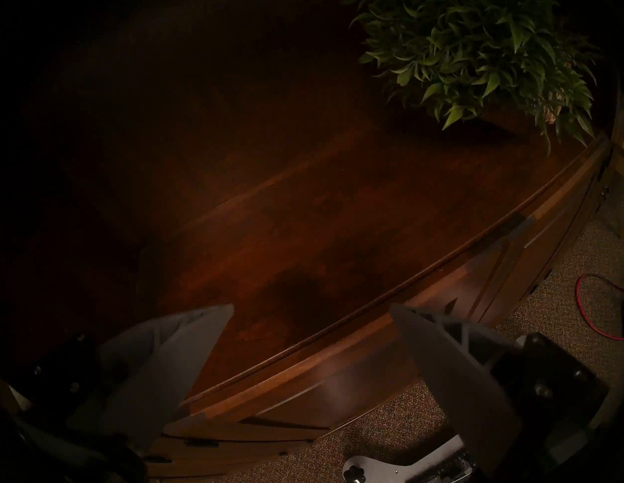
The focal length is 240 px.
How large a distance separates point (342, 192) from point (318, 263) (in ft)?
0.40

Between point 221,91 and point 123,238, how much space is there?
0.908 feet

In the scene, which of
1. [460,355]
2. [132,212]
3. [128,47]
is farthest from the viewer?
[132,212]

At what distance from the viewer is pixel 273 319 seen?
242mm

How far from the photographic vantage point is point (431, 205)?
280 mm

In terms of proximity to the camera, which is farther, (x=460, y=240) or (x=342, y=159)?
(x=342, y=159)

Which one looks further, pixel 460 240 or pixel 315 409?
pixel 315 409

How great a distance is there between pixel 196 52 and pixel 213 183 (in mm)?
183

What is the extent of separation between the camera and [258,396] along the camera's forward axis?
0.21m

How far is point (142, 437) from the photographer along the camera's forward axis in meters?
0.06

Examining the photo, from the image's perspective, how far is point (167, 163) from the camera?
326 millimetres

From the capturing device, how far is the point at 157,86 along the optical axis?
0.858 feet

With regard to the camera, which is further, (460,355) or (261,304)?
(261,304)

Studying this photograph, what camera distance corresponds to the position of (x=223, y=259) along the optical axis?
31.6 cm

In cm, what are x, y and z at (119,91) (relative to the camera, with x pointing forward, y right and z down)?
(24.3, -23.8, -18.6)

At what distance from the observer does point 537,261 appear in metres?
0.41

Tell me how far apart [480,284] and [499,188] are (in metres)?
0.12

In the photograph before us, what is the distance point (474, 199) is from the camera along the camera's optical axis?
0.27 meters

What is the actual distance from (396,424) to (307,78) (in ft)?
3.20

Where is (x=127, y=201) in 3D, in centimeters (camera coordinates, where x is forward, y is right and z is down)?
(33.2, -28.0, -6.1)

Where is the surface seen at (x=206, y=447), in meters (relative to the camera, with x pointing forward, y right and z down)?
(0.277, -0.144, 0.282)

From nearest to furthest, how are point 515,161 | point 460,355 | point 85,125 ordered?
point 460,355 → point 85,125 → point 515,161

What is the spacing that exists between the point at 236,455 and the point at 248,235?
1.439 ft
